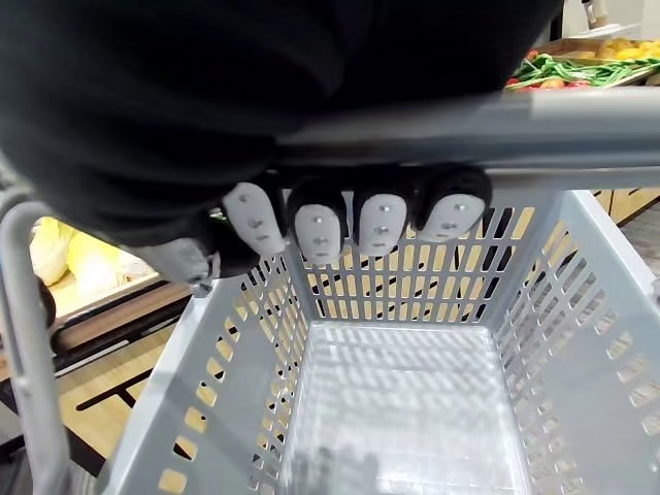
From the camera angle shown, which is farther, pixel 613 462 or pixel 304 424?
pixel 304 424

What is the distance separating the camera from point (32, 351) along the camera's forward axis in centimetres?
8.1

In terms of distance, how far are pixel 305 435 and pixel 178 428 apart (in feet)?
0.608

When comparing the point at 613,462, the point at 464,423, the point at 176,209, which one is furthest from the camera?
the point at 464,423

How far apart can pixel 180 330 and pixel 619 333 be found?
0.239 meters

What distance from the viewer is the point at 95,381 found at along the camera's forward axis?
0.635 m

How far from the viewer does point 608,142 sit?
6.9 centimetres

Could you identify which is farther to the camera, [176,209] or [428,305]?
[428,305]

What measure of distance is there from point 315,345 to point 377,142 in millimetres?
330

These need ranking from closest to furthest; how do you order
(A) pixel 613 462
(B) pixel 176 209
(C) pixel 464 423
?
(B) pixel 176 209, (A) pixel 613 462, (C) pixel 464 423

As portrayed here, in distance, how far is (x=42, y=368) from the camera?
83 millimetres

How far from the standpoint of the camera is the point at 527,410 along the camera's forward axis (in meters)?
0.270

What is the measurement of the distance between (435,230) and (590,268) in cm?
17.5

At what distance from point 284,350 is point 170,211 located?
257mm

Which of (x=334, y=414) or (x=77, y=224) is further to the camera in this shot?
(x=334, y=414)

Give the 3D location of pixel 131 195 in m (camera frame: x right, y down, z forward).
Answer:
(-0.037, -0.013, 0.061)

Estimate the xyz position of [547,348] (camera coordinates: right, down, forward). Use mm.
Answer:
(176, 69, 244)

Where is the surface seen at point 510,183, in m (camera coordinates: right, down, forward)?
(0.049, -0.020, 0.081)

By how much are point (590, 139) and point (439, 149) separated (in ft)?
0.106

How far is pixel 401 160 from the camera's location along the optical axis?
0.252 feet

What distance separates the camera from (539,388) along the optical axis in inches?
9.94

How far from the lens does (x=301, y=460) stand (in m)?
0.293

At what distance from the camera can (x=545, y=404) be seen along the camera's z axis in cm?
24.3
